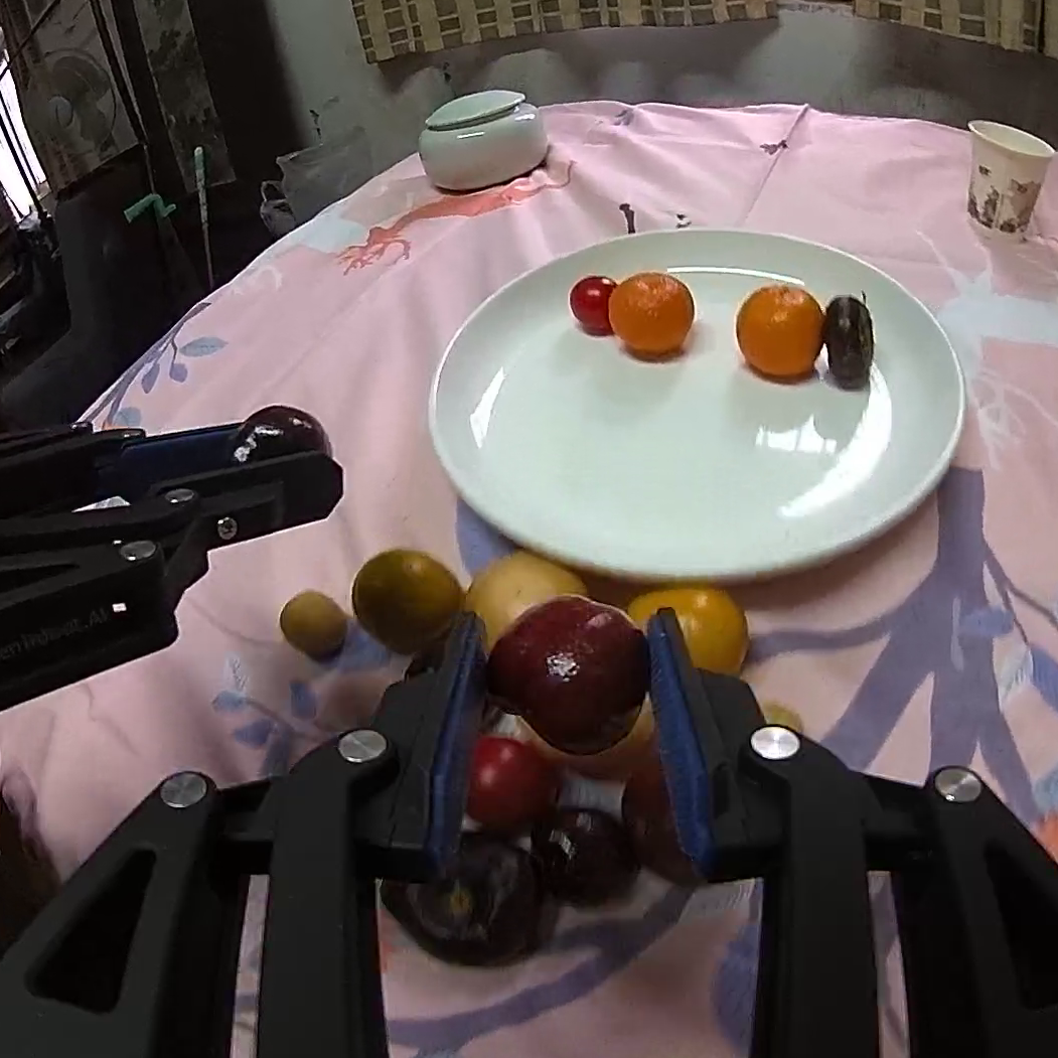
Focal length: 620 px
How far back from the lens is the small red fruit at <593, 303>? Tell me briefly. 338 millimeters or so.
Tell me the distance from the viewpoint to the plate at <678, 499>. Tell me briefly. Roughly 259 millimeters.
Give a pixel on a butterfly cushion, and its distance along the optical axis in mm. I can't answer that: there isn't a butterfly cushion in the photo.
